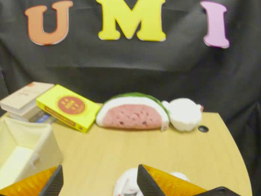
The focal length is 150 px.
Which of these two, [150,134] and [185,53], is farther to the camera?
[185,53]

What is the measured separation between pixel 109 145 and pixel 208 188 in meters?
0.400

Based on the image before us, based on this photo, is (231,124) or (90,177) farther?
(231,124)

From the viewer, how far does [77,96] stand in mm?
707

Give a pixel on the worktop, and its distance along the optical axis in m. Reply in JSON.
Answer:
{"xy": [99, 153], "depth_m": 0.489}

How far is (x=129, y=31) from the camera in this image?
2.418 feet

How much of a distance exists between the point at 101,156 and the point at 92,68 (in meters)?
0.566

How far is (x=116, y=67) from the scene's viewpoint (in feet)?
2.716

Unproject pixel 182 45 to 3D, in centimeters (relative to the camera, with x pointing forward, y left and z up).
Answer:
(74.2, -28.4, 31.4)

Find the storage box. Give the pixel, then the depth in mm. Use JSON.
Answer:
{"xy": [10, 153], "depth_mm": 386}

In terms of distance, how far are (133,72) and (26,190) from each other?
802 mm

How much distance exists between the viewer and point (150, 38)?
74.4 centimetres

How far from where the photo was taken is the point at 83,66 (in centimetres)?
83.9

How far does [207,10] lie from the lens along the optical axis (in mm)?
623

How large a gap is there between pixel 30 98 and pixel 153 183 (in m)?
0.702

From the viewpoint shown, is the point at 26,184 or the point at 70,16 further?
the point at 70,16

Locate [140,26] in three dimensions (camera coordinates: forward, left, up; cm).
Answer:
(72.0, -6.4, 42.0)

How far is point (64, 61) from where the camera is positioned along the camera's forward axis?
828 mm

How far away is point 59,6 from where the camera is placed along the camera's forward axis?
672 mm
